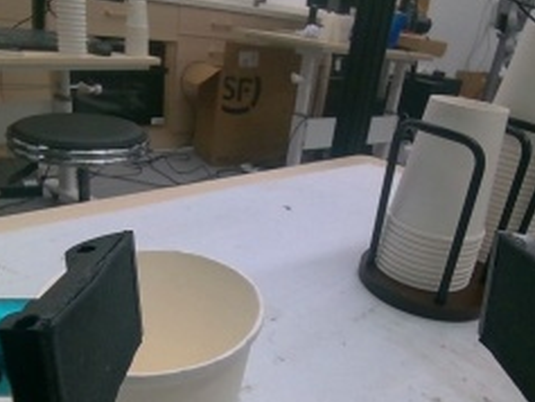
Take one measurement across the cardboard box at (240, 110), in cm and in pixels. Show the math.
Physical span ≈ 62.0 cm
Edges: (240, 44), (240, 161)
Apparent span = 161 - 44 = 117 px
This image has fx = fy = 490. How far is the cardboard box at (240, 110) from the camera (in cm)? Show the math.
Depth = focal length * physical span / apparent span = 490 * 62.0 / 117 = 259.7 cm
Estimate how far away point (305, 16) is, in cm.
288.3
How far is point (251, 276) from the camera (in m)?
0.374
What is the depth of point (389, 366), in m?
0.296
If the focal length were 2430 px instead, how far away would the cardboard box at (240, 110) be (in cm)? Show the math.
Depth = focal length * physical span / apparent span = 2430 * 62.0 / 117 = 1287.7 cm
